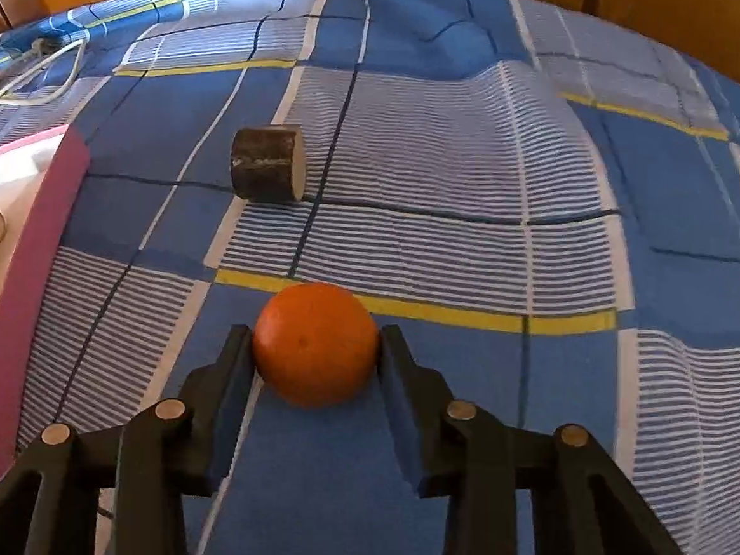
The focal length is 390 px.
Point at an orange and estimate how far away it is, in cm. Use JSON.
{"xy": [317, 339], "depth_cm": 10.4}
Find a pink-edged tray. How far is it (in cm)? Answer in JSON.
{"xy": [31, 179], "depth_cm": 21.7}
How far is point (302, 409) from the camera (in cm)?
12.3
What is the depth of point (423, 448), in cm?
6.8
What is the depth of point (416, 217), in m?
0.164
